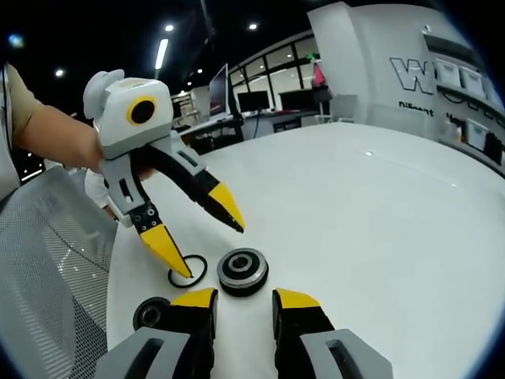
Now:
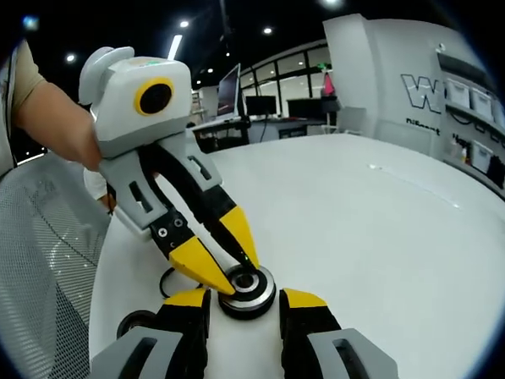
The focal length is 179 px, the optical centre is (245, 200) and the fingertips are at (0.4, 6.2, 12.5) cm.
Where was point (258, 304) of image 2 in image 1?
[251, 281]
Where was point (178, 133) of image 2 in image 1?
[166, 136]
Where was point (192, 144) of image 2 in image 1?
[178, 142]
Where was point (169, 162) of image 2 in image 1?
[162, 159]
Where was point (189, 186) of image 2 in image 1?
[182, 174]
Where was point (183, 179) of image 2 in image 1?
[176, 170]
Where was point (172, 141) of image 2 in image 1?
[162, 142]
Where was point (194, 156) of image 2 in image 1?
[182, 150]
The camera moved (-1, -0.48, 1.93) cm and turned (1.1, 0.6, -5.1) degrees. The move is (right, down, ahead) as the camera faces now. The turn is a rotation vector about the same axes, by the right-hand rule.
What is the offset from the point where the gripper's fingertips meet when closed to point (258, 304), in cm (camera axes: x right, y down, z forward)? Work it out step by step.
Match in image 1: (251, 281)
Lens distortion: too large to triangulate
Depth ≈ 10.3 cm
Right of the camera ≈ 0.9 cm
Down from the camera ≈ 6.9 cm
From the fingertips = (right, down, depth) - fingertips = (0.9, 6.9, 10.3) - (0.4, 6.2, 12.5) = (0.5, 0.7, -2.2) cm
Would closing now pinch that exact spot? yes
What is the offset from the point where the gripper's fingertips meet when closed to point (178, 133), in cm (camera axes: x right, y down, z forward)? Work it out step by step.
Match in image 1: (166, 136)
Lens distortion: too large to triangulate
Depth ≈ 13.5 cm
Right of the camera ≈ -5.6 cm
Down from the camera ≈ -5.6 cm
From the fingertips = (right, down, depth) - fingertips = (-5.6, -5.6, 13.5) - (0.4, 6.2, 12.5) = (-6.0, -11.8, 1.0) cm
Would closing now pinch that exact spot? no
